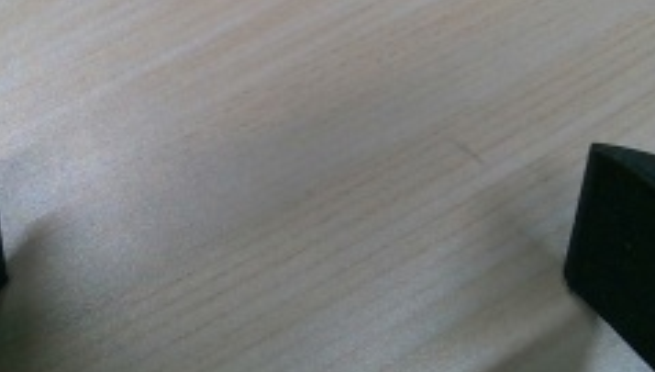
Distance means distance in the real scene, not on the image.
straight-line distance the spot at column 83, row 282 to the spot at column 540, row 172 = 10.8 centimetres
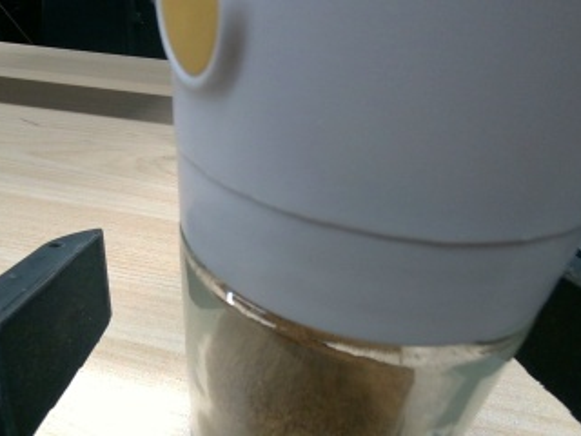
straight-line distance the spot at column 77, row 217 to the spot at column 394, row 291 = 28.7 centimetres
